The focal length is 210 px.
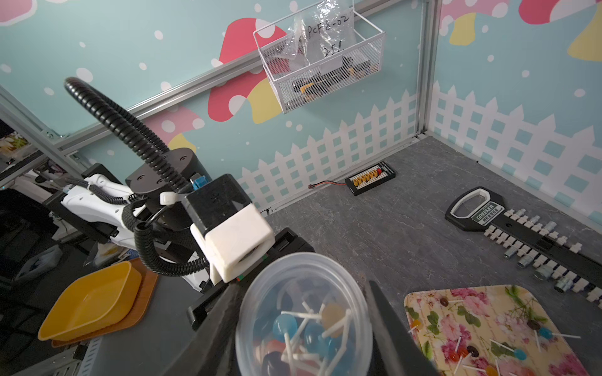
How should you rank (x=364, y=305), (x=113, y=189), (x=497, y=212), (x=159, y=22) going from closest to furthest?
(x=364, y=305), (x=113, y=189), (x=159, y=22), (x=497, y=212)

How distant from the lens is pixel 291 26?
49.3 cm

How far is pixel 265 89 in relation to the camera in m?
0.586

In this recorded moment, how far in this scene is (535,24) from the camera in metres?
0.421

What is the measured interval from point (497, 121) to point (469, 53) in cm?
18.2

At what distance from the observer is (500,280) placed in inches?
16.20

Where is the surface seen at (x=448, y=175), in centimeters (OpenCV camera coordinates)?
(44.3, -1.9, 61.1)

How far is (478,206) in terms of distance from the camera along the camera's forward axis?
0.509m

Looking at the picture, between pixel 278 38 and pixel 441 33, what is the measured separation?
1.569ft

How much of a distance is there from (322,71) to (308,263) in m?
0.435

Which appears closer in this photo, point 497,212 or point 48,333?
point 497,212

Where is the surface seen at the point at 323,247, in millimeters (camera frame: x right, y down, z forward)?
(75, 167, 578)

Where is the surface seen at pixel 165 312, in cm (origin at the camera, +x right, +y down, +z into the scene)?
(-36.5, 33.9, 58.5)

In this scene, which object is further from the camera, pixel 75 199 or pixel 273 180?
pixel 273 180

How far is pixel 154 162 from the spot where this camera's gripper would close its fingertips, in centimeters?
11.9

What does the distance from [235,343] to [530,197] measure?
0.714 metres

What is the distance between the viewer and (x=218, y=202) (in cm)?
11.5

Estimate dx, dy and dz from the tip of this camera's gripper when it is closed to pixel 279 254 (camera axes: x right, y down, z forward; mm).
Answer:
(-14, 5, 79)

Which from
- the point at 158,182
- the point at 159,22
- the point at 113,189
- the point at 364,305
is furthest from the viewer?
the point at 159,22

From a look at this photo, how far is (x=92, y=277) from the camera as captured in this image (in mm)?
688

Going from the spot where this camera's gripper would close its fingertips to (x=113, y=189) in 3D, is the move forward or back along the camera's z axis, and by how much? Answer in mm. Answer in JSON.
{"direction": "forward", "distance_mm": 214}

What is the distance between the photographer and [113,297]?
26.16 inches

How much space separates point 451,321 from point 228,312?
1.588 feet

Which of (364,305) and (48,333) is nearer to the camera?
(364,305)

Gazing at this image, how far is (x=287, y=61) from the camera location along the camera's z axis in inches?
20.29

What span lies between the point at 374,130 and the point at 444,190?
11.88 inches

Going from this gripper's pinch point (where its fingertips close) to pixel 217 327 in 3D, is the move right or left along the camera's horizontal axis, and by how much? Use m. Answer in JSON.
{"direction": "left", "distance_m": 0.027}
